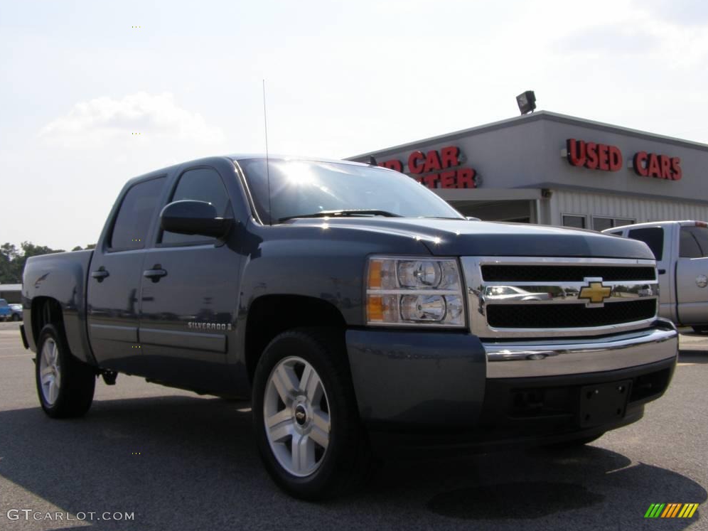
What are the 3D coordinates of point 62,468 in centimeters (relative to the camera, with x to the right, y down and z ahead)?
(-171, 120, 467)

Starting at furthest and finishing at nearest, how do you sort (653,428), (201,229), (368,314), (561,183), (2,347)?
(561,183), (2,347), (653,428), (201,229), (368,314)

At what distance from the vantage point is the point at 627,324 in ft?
12.8

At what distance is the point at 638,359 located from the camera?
12.4 feet

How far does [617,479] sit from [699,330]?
1130 centimetres

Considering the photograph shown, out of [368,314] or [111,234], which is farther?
[111,234]

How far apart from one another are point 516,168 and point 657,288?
56.2ft

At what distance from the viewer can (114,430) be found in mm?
5968

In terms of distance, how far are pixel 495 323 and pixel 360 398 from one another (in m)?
0.66

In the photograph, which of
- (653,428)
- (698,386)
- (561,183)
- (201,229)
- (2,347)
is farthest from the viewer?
(561,183)

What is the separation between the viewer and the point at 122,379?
31.7 ft

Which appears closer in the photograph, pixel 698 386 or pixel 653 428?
pixel 653 428

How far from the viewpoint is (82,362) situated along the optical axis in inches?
248

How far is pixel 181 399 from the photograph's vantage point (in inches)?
304

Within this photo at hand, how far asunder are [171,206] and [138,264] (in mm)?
1076

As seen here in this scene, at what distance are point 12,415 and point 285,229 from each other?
12.8ft

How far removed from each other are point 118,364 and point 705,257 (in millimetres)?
8273

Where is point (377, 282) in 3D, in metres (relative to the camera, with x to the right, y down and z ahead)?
(0.10, 0.07, 3.45)

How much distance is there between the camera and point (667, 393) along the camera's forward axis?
6842 mm

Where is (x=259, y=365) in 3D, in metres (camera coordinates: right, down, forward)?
(-0.48, 0.51, 4.04)

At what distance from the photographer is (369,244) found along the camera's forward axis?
140 inches

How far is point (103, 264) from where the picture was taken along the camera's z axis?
583cm

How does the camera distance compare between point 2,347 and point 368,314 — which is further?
point 2,347
